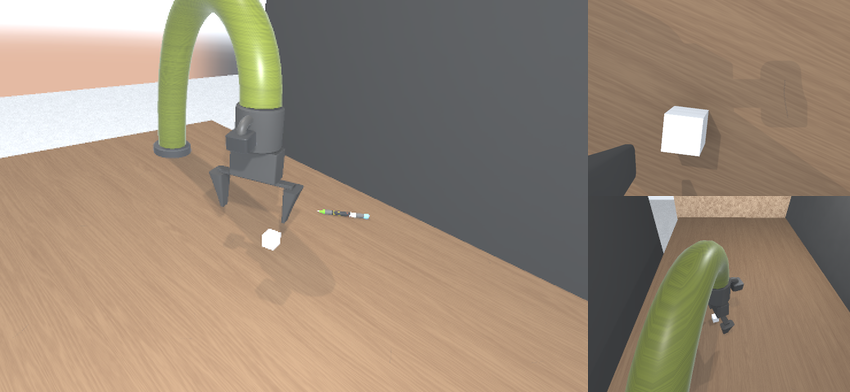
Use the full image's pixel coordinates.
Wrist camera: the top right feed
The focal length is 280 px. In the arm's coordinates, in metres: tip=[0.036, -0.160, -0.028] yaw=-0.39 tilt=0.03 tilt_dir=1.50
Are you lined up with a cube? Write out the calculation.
Cube: at (684, 131)
Spot straight below the gripper: (746, 130)
Gap right in the image ≈ -0.035 m
Gap up in the image ≈ 0.007 m
Image right, in the arm's axes = (cos(yaw), sin(yaw)) = (cos(-0.39), sin(-0.39)) = (0.925, -0.380)
Image up, in the arm's axes = (-sin(yaw), cos(yaw)) = (0.380, 0.925)
Move = gap right × image right + gap up × image up = -0.035 × (0.925, -0.380) + 0.007 × (0.380, 0.925) = (-0.030, 0.020) m
Goal = tip + move = (0.036, -0.160) + (-0.030, 0.020) = (0.006, -0.140) m
Length of the move = √((-0.030)² + 0.020²) = 0.036 m
Lined up (within 0.02 m)? 0.036 ≥ 0.02, so no
